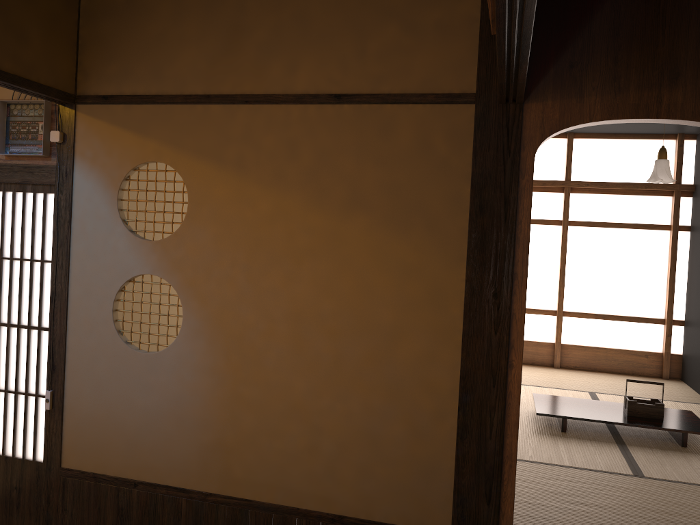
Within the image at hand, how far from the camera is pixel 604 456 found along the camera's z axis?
3984mm

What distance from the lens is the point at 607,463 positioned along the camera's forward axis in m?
3.85

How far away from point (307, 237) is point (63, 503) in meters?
2.04

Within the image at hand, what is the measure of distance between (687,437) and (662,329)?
6746 millimetres

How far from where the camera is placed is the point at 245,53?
3064 millimetres

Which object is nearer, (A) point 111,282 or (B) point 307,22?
(B) point 307,22

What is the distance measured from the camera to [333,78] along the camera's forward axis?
2.95 meters

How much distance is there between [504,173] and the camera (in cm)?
275

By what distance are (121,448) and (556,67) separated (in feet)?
9.57

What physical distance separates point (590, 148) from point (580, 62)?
28.5ft

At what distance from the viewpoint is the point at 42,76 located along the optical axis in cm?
307

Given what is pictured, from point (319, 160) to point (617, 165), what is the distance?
357 inches

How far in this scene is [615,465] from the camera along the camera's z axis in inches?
151

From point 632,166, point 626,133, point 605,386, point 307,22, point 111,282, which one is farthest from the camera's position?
point 632,166

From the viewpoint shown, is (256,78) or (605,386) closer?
(256,78)

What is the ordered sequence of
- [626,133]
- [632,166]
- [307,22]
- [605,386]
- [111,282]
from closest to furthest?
[307,22]
[111,282]
[605,386]
[626,133]
[632,166]

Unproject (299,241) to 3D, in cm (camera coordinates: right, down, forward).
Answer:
(-25, -2, 300)

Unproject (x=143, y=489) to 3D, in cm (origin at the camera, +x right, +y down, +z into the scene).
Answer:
(-110, 130, 322)

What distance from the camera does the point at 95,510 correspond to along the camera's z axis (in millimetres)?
3294

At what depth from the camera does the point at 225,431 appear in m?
3.11

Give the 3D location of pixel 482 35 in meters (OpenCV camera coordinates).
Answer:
(0.60, -0.96, 2.77)

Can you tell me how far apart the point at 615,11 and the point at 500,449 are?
6.58 ft

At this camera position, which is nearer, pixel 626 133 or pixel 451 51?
pixel 451 51
